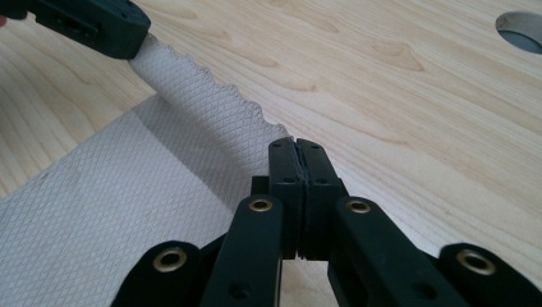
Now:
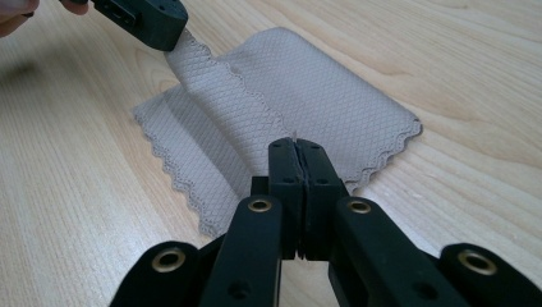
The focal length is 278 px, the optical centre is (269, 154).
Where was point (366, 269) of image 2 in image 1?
on the gripper
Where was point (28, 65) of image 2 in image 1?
out of view
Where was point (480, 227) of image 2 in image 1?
out of view
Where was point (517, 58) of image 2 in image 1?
[360, 169]
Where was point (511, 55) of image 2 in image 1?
[355, 165]
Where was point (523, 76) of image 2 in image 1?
hidden
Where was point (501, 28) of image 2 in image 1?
[348, 121]
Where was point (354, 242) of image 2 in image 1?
on the gripper
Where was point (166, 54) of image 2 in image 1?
moved
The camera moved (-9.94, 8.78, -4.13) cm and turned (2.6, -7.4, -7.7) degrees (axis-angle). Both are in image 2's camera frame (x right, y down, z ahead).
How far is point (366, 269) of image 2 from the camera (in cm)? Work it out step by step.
In image 1: it moves with the camera, so can't triangulate
Depth ≈ 5.5 cm
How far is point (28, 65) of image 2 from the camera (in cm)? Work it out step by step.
In image 1: out of view, so can't triangulate
Depth ≈ 21.5 cm
